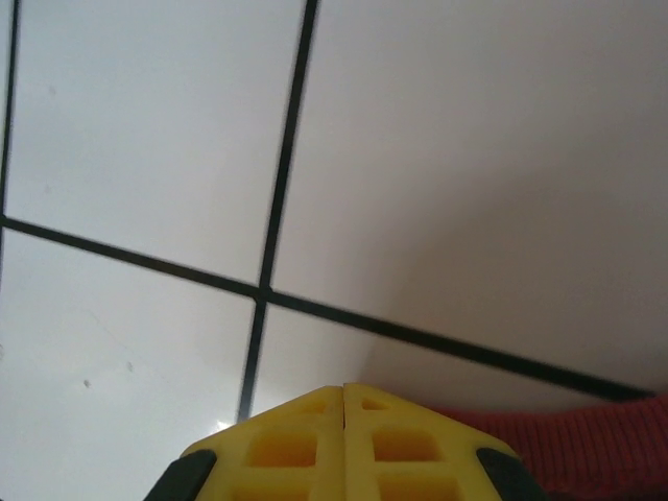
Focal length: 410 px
* **depth order the spot at x=156, y=347 vs the spot at x=347, y=189 - farther:** spot at x=156, y=347
* **depth order the spot at x=515, y=307 vs the spot at x=172, y=55 - farther:** spot at x=172, y=55
* **camera depth of the spot at x=235, y=291 (centimeters):** 10.8
